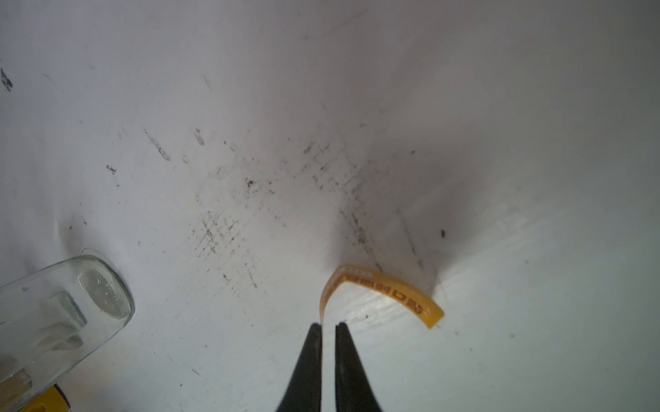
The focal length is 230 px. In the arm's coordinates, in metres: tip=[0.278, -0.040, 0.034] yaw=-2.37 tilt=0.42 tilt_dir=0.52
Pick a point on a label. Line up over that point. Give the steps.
Label: pixel (387, 289)
Going straight down, the gripper lands at: (348, 295)
Error right in the picture ~ 0.018 m
Error up in the picture ~ 0.013 m
Picture right, in the arm's axes = (cos(yaw), sin(yaw)) = (cos(-2.37), sin(-2.37)) = (-0.717, -0.697)
Picture up, in the arm's axes = (-sin(yaw), cos(yaw)) = (0.697, -0.717)
Move = error right * picture right + error up * picture up = 0.018 * (-0.717, -0.697) + 0.013 * (0.697, -0.717) = (-0.004, -0.022) m
Target = tip + move = (0.278, -0.040) + (-0.004, -0.022) = (0.274, -0.062) m
Distance to move = sqrt((-0.004)**2 + (-0.022)**2) = 0.022 m
Lined up before the move (within 0.02 m)? 0.022 >= 0.02, so no
